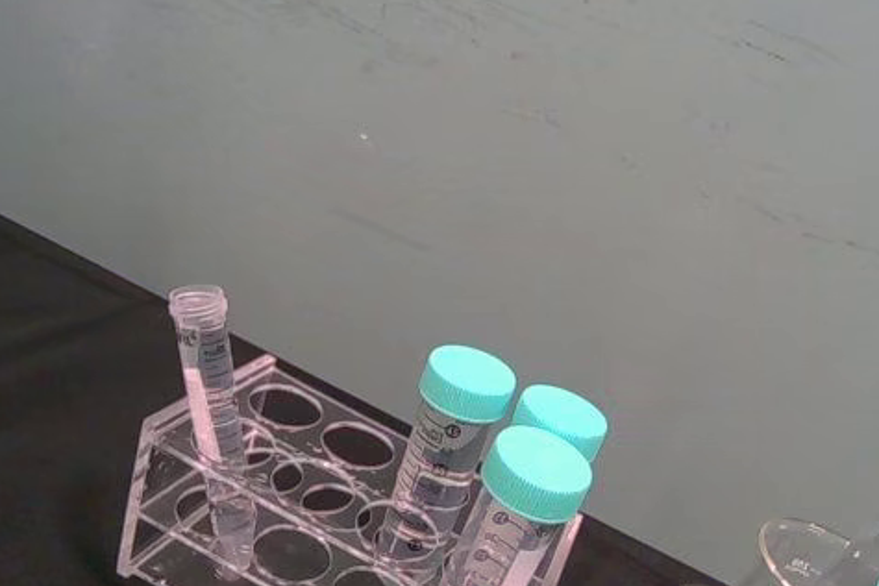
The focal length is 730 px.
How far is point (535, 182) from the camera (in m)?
0.727
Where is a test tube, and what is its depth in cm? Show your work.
Location: (535, 477)
Edges: (457, 545), (534, 578)
Apparent size = √((534 − 457)² + (578 − 545)²) = 84 px
Actual size ≈ 2.8 cm
Depth = focal length × actual size / apparent size = 730 × 2.8 / 84 = 24.3 cm
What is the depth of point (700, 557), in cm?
83.1
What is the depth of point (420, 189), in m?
0.765
